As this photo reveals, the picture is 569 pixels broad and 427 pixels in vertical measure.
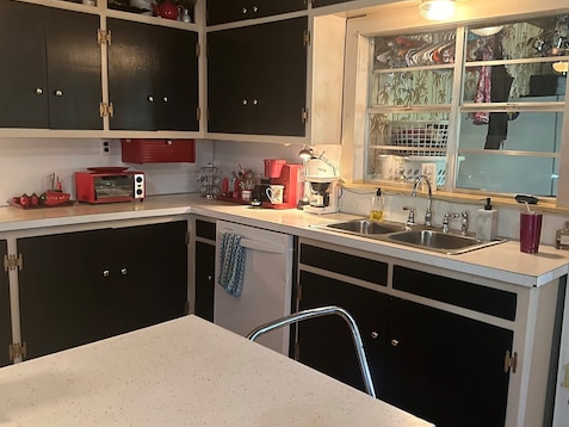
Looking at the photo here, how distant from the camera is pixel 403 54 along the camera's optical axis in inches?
123

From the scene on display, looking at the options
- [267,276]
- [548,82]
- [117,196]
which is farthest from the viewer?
[117,196]

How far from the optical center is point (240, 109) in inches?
140

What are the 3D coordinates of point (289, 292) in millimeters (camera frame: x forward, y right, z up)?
(2928, 26, -421)

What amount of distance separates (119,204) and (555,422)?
2.66m

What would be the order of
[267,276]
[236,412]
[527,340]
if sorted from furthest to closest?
[267,276] > [527,340] > [236,412]

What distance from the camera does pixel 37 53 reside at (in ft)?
10.1

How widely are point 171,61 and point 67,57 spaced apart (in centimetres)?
68

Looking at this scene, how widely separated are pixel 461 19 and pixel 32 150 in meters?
2.64

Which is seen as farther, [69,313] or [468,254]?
[69,313]

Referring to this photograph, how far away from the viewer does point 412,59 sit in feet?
10.1

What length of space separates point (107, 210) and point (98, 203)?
27cm

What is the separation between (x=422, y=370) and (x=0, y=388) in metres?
1.71

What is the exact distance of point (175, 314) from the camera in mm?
3560

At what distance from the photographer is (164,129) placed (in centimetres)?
367

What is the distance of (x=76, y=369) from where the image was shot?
130cm

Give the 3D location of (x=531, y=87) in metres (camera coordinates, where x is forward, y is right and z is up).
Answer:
(2.60, 1.19, 0.60)

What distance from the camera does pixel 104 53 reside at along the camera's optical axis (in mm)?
3336

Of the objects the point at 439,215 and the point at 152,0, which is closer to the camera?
the point at 439,215

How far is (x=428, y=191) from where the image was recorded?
293 cm

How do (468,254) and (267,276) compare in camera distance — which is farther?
(267,276)

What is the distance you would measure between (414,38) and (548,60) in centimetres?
79

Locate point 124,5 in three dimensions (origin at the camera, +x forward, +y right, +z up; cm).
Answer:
(355, -103, 134)
